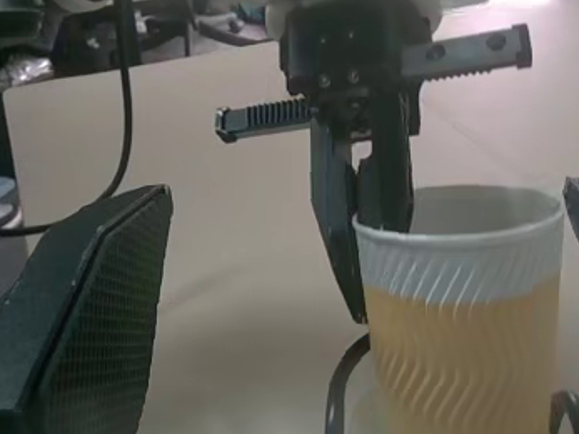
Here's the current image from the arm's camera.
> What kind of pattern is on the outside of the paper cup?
wavy ridges
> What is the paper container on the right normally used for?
holding drinks
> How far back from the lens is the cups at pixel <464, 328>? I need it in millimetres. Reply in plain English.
Along the camera's viewing axis, the cups at pixel <464, 328> is 187 mm out.
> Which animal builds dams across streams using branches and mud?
a beaver
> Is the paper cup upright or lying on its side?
upright
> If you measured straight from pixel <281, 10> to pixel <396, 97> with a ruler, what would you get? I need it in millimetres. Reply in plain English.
The real-world distance between pixel <281, 10> and pixel <396, 97> is approximately 51 mm.
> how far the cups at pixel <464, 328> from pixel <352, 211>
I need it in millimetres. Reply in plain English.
Pixel <352, 211> lies at a distance from the cups at pixel <464, 328> of about 73 mm.
